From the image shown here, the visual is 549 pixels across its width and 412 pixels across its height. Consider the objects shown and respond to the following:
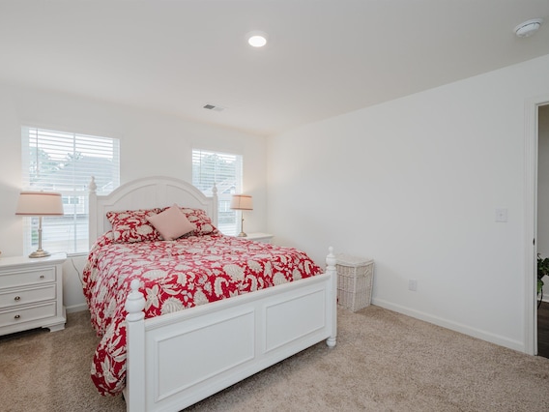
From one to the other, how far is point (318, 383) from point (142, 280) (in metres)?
1.31

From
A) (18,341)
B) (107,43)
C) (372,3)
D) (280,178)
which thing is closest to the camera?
(372,3)

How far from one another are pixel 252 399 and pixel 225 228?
293 centimetres

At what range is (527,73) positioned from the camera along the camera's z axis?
2357 mm

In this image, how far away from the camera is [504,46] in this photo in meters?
2.14

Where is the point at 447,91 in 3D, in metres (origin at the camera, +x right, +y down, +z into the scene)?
(1.64, -1.09, 2.80)

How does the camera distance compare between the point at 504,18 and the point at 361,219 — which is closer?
the point at 504,18

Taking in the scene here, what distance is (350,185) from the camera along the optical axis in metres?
3.65

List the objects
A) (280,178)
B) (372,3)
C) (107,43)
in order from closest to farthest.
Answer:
1. (372,3)
2. (107,43)
3. (280,178)

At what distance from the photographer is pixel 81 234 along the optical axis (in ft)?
10.5

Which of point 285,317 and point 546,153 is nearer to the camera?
point 285,317

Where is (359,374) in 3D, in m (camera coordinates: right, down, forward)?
(0.59, 1.17, 2.03)

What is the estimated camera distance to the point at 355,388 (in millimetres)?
1882

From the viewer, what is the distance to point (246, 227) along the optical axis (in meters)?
4.71

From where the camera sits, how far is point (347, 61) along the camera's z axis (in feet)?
7.71

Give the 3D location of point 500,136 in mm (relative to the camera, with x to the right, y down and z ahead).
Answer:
(1904, -583, 2487)

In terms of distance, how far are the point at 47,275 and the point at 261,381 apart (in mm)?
2131

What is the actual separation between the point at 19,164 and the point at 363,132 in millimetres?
3695

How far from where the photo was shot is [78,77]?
2626 millimetres

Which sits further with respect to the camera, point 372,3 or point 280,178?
point 280,178

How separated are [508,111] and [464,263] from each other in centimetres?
135

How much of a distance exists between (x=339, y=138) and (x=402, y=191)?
3.55 ft

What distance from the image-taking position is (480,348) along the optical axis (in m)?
2.41
